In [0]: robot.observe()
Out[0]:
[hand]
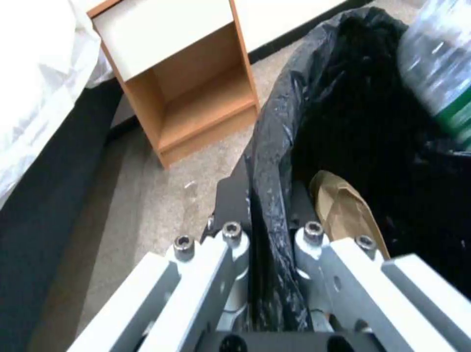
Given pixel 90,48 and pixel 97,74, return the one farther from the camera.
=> pixel 97,74
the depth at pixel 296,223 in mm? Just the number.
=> 99
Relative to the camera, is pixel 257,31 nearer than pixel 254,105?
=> no
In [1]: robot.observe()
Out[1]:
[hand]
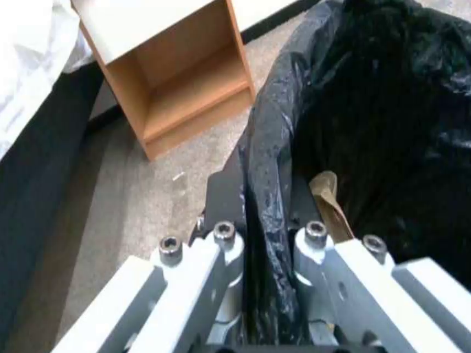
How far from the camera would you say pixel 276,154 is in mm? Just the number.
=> 106
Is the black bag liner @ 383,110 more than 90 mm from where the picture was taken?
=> yes
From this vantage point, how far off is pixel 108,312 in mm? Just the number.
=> 67
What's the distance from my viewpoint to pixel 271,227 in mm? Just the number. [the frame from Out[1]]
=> 95
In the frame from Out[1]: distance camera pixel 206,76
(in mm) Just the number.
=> 984
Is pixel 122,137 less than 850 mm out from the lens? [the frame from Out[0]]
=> no
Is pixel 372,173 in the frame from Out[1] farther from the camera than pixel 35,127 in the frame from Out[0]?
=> no
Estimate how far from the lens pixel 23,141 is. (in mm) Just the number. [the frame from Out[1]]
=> 526
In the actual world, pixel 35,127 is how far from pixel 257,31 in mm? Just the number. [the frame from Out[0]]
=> 913
